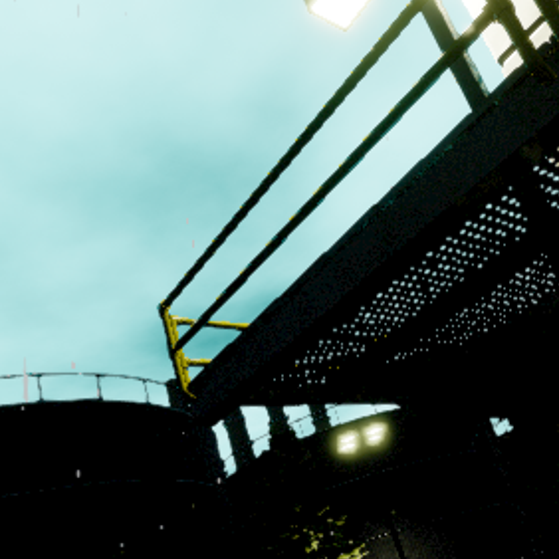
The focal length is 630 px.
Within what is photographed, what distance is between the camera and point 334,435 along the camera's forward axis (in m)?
32.9

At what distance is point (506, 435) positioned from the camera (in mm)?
47295

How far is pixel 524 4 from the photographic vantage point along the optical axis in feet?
23.0

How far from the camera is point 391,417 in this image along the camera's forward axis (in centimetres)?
3324

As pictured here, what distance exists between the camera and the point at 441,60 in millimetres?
3932

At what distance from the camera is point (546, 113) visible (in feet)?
11.5

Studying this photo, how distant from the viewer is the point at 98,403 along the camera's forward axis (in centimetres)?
2213

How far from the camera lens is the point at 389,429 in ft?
108

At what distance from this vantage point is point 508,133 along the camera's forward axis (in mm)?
3663

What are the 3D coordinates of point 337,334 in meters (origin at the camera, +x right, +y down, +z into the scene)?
(0.54, 0.55, 5.78)
